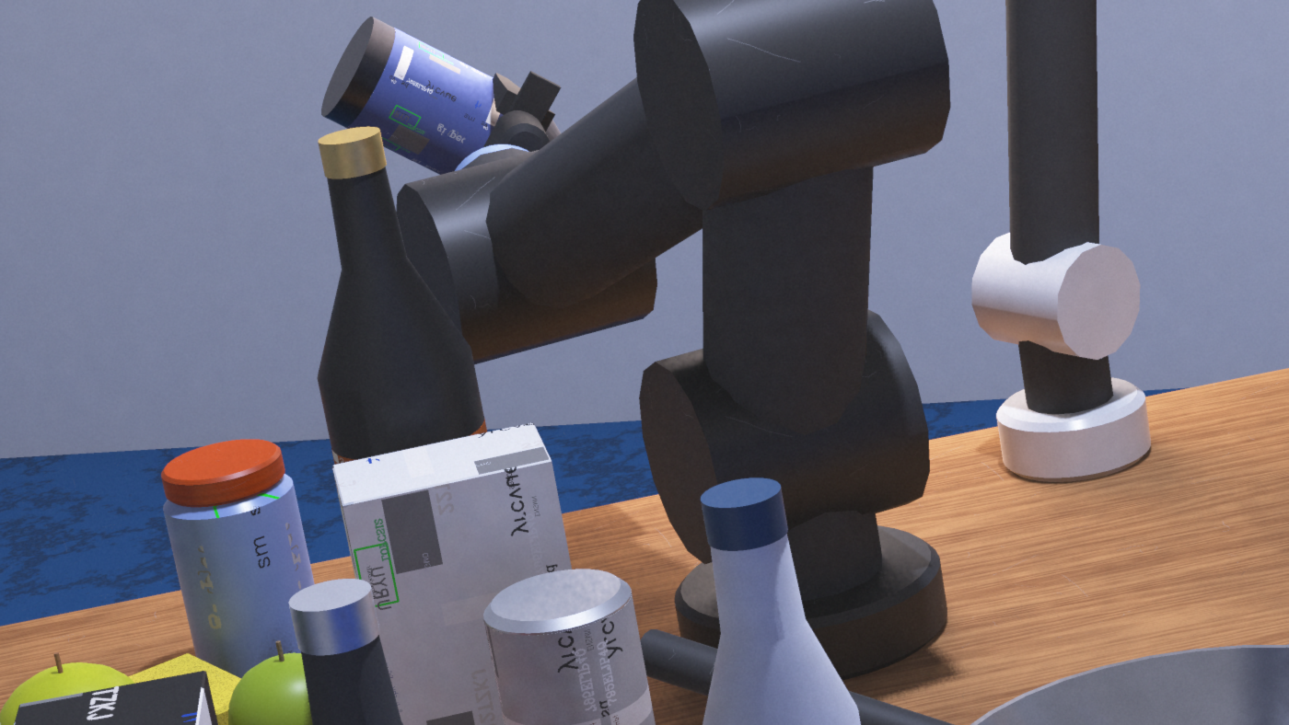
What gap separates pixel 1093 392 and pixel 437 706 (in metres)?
0.48

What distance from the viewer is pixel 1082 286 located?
1821 mm

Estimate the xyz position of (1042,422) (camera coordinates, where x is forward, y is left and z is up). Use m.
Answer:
(1.846, -0.219, -0.033)

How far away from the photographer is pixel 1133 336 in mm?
4336

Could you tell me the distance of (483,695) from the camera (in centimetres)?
154.8

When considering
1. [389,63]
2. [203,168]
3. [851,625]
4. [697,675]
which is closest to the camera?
[697,675]

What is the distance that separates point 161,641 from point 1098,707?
59.4cm

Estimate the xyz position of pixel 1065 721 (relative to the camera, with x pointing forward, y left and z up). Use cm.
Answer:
(147.8, -18.6, -15.8)

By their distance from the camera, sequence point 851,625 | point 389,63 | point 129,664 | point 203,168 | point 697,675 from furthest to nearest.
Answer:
point 203,168
point 389,63
point 129,664
point 851,625
point 697,675

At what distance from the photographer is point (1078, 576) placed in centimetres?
171.8

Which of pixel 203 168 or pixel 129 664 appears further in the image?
pixel 203 168

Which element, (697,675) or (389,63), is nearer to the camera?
(697,675)

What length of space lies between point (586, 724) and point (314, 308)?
10.703ft

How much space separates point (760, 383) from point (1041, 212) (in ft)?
0.95

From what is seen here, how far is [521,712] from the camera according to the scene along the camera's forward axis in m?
1.46

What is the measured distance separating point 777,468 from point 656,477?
9.9 cm

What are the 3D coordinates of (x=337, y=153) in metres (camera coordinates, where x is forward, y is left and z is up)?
(1.583, 0.145, 0.099)

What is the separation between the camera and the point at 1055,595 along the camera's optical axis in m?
1.70

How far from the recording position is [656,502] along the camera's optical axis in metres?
1.93

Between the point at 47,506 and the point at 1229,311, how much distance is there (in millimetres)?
1645

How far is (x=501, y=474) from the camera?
4.988 feet

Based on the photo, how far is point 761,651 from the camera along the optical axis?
1.23 m
